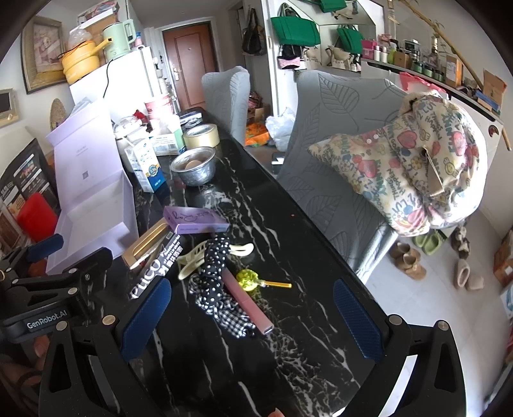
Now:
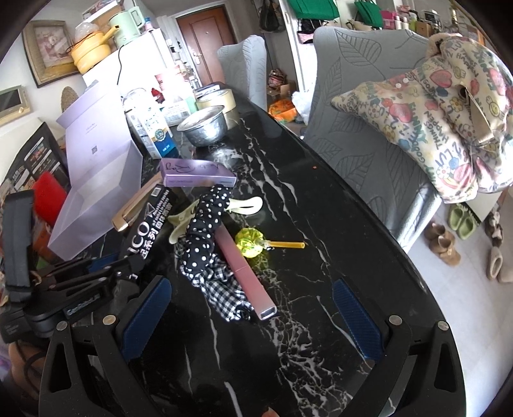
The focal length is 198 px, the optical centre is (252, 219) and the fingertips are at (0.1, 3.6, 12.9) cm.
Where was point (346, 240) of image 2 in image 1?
[317, 276]
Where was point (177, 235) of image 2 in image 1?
[186, 272]
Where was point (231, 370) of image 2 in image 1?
[241, 373]
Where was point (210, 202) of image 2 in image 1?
[216, 250]
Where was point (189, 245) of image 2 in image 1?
[208, 286]
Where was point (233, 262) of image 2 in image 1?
[239, 296]
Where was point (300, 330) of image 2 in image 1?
[288, 340]
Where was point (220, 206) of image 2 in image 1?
[224, 253]
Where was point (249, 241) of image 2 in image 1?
[249, 280]
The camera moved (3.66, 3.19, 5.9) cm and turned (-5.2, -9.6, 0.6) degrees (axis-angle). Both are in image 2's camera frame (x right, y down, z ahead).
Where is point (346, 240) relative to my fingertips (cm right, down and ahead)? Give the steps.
Same point in image 1: (317, 276)
Lens distortion: too large to triangulate
Depth by eye ≈ 17.1 cm
Right of the camera ≈ 8.9 cm
Down from the camera ≈ 2.0 cm
Offset = (right, down, depth) - fingertips = (8.9, 2.0, 17.1) - (0.1, 3.6, 12.9) = (8.8, -1.6, 4.2) cm
Between the fingers? no
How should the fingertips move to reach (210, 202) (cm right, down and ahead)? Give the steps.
Same point in image 1: (216, 250)
Lens distortion: small
Without the rotation = (216, 250) rotated by (5.2, 9.6, -0.6) degrees = (250, 232)
Disparity in x = 250 - 210 = 40 px
Pixels from centre = 250 - 252 = -2 px
Depth = (focal length × move right - pixels from centre × move ahead) / disparity = (198 × 3.66 - (-2) × 5.9) / 40 = (724.68 - (-11.8)) / 40 = 736.48 / 40 = 18.4 cm
Right of the camera = (x - centre x) × depth / focal length = (210 - 252) × 18.4 / 198 = -3.9 cm
Down from the camera = (y - centre y) × depth / focal length = (202 - 219) × 18.4 / 198 = -1.6 cm
Offset = (right, down, depth) - fingertips = (-3.9, -1.6, 18.4) - (0.1, 3.6, 12.9) = (-4.0, -5.2, 5.5) cm
Between the fingers? no
